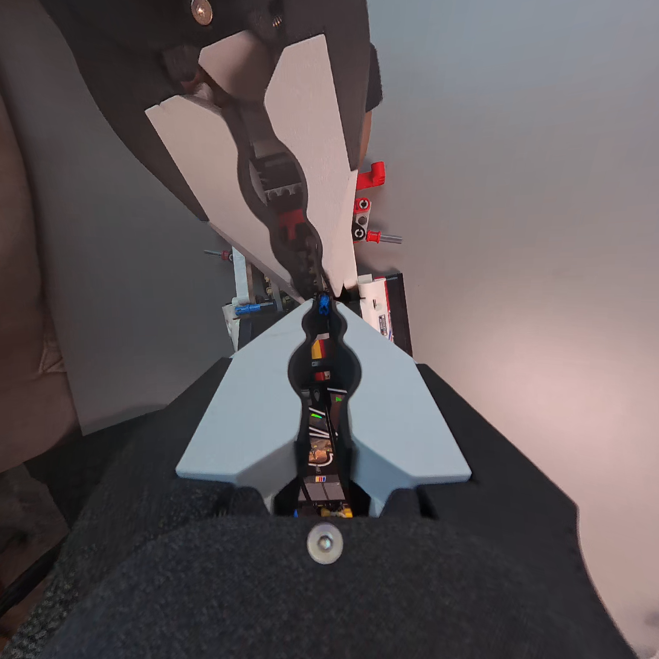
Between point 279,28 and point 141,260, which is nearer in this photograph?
point 279,28

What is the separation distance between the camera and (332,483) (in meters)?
0.179

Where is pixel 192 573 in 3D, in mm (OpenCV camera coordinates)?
(-21, 37, 46)

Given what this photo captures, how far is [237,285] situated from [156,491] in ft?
0.434

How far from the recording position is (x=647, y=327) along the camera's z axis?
0.629 ft

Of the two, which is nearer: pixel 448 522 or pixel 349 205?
pixel 448 522

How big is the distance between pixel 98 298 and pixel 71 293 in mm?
24

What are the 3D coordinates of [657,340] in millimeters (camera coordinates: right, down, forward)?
(207, 7, 193)

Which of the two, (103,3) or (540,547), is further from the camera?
(103,3)

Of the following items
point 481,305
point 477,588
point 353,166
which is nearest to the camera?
point 477,588

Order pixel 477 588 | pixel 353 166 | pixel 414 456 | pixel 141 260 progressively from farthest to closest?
pixel 141 260 > pixel 353 166 > pixel 414 456 > pixel 477 588

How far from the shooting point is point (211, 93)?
117mm

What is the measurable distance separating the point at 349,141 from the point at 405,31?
0.409 ft

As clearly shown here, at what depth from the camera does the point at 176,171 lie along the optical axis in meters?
0.116

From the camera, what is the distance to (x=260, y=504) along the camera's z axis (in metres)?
0.058

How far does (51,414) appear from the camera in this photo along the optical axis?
0.870ft

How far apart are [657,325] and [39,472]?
52.2 cm

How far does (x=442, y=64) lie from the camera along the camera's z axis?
6.93 inches

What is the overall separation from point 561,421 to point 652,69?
8.22 inches

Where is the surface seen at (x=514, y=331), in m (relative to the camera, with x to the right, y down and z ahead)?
(0.124, 0.001, 0.204)

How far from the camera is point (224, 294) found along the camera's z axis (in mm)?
228

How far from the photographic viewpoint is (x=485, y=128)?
0.180m

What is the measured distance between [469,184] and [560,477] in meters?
0.217
